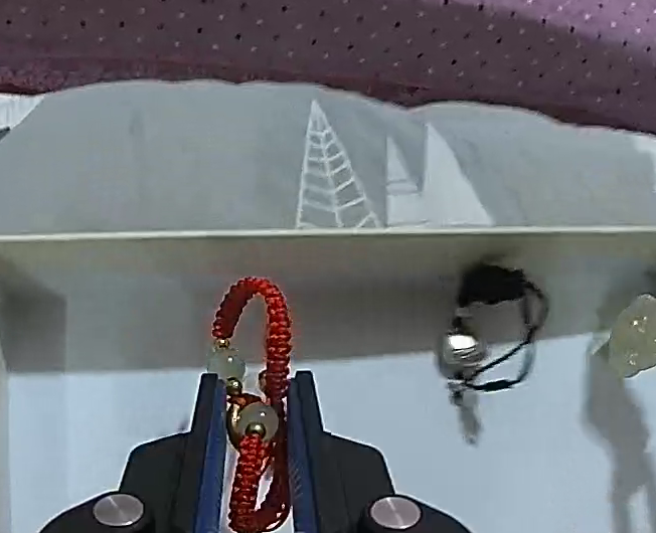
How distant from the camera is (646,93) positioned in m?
0.921

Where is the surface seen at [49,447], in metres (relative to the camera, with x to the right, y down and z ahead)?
(-0.069, 0.046, 0.141)

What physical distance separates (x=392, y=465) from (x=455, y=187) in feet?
0.321

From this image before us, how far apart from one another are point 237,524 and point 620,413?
0.461 feet

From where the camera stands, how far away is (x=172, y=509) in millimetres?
77

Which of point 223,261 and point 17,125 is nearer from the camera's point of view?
point 223,261

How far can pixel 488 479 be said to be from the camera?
171 millimetres

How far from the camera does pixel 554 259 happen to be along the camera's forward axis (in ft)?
0.600

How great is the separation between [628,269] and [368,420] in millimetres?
105

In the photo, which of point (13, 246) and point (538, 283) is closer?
point (13, 246)

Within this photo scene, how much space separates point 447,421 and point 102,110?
14.6 cm

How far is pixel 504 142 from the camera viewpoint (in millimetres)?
235

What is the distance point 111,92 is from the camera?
196 millimetres

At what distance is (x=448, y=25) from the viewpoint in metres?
0.788

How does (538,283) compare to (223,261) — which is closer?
(223,261)

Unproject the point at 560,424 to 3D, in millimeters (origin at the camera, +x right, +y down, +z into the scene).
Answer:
(75, 51, 185)

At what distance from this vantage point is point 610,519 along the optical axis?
176mm

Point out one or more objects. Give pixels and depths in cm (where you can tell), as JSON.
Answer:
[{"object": "white shallow tray", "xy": [507, 236], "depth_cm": 17.1}, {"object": "silver bell", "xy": [469, 347], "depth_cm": 18.4}, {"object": "pale jade pendant", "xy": [653, 330], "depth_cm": 17.1}, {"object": "red braided bracelet", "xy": [256, 325]}]
